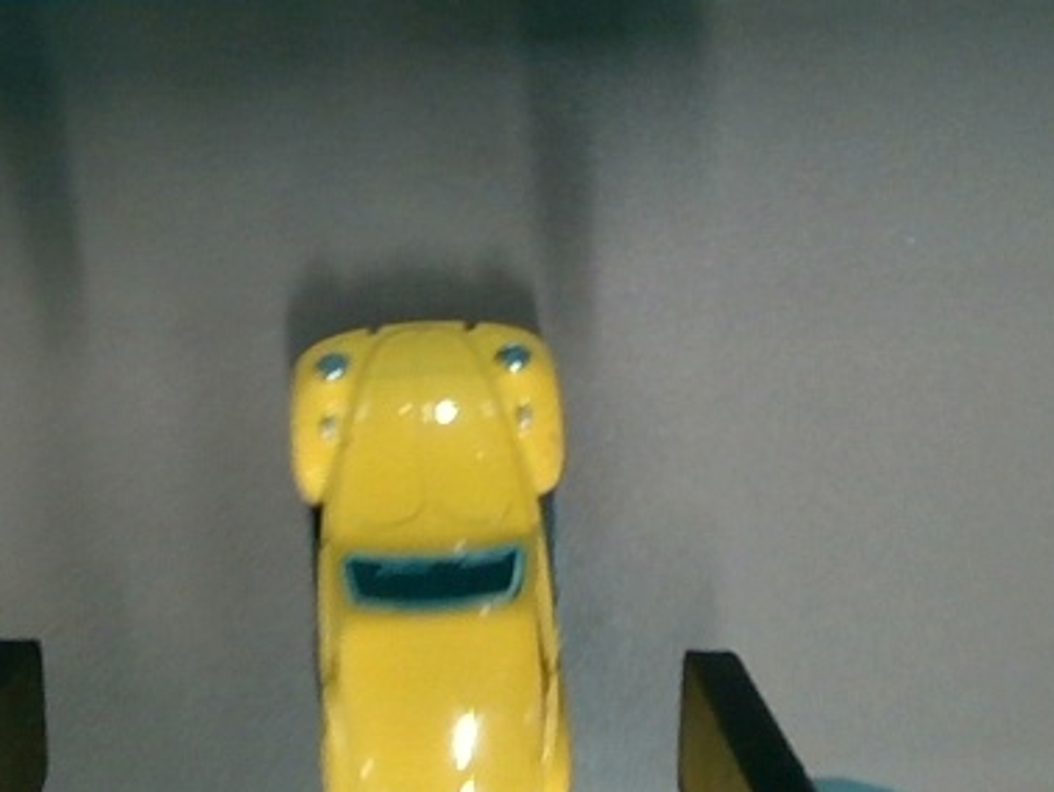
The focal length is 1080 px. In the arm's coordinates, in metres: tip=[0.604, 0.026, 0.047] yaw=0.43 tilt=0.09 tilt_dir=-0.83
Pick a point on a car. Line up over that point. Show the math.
Car: pixel (430, 584)
Going straight down, the gripper lands at: (365, 692)
Gap right in the picture ≈ 0.011 m
Gap up in the picture ≈ 0.016 m
Picture right, in the arm's axes = (cos(yaw), sin(yaw)) = (cos(0.43), sin(0.43)) = (0.909, 0.417)
Picture up, in the arm's axes = (-sin(yaw), cos(yaw)) = (-0.417, 0.909)
Move = gap right × picture right + gap up × picture up = 0.011 × (0.909, 0.417) + 0.016 × (-0.417, 0.909) = (0.003, 0.019) m
New position = tip + move = (0.604, 0.026) + (0.003, 0.019) = (0.607, 0.045) m
Distance to move = √(0.003² + 0.019²) = 0.019 m
Lined up before moving (within 0.02 m)? 0.019 < 0.02, so yes
